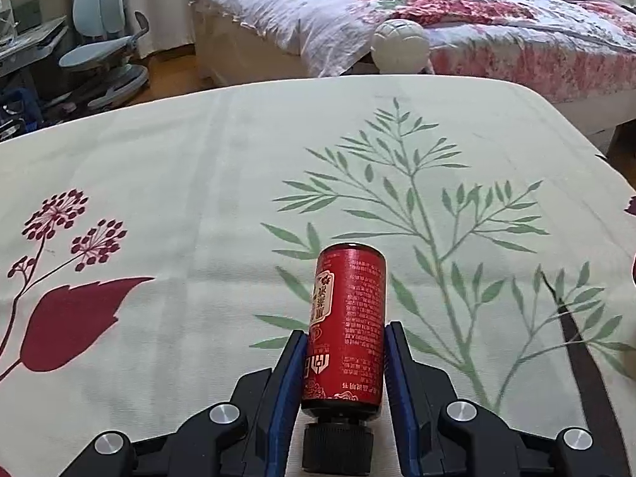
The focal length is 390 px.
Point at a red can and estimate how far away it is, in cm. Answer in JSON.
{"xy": [341, 393], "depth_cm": 9.8}
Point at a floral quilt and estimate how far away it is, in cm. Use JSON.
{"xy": [545, 34], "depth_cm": 74.0}
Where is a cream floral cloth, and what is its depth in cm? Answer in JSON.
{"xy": [88, 277], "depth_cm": 18.0}
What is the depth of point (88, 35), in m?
1.732
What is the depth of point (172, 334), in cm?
15.8
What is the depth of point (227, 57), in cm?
145.6
